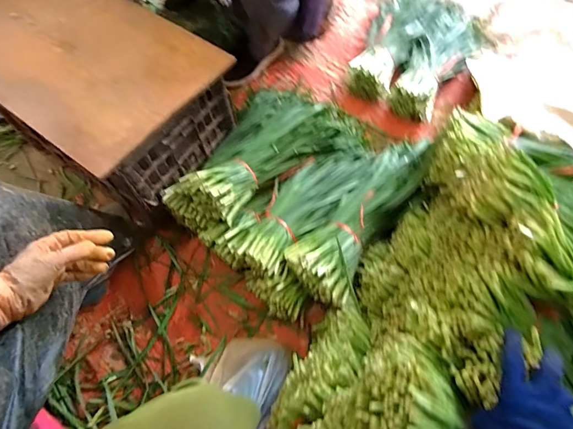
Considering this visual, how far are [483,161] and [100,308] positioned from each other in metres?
0.81

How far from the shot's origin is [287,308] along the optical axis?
28.75 inches

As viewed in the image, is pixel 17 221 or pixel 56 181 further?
pixel 56 181

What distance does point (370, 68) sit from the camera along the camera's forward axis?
95.5 cm

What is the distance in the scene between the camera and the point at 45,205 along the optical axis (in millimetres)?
533

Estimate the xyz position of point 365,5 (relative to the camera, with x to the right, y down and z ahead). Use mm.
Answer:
(272, -717, 1251)

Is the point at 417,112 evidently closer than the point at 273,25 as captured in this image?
No

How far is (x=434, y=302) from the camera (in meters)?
0.53

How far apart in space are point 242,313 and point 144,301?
216 mm

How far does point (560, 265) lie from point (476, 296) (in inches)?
4.41

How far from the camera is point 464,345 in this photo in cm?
46.8

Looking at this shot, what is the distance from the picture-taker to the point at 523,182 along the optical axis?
0.51 m

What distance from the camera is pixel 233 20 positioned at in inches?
46.11

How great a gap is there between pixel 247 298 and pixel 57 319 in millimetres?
368

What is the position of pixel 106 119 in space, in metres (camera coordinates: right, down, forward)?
(-0.319, -0.169, 0.653)

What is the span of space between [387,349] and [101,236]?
0.42m

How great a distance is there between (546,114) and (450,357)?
86.8cm

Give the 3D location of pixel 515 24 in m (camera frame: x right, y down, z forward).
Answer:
(0.746, -0.619, 1.186)

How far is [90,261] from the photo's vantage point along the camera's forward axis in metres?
0.52

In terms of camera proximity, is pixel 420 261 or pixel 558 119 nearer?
pixel 420 261

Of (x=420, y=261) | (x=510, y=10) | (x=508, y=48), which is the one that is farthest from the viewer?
(x=510, y=10)

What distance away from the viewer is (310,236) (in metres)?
0.75

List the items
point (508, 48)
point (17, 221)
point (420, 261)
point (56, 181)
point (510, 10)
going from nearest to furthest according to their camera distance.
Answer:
point (17, 221)
point (420, 261)
point (56, 181)
point (508, 48)
point (510, 10)
